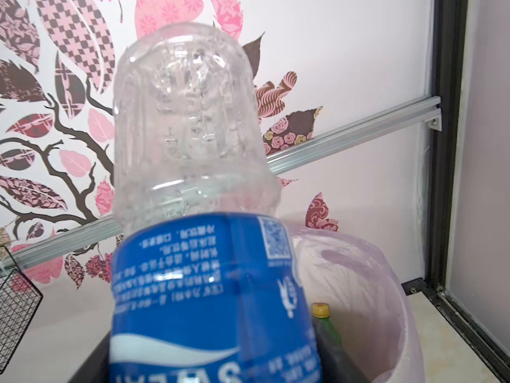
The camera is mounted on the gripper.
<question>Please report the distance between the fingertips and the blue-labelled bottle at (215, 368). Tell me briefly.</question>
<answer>The separation between the fingertips and the blue-labelled bottle at (215, 368) measures 3.8 centimeters.</answer>
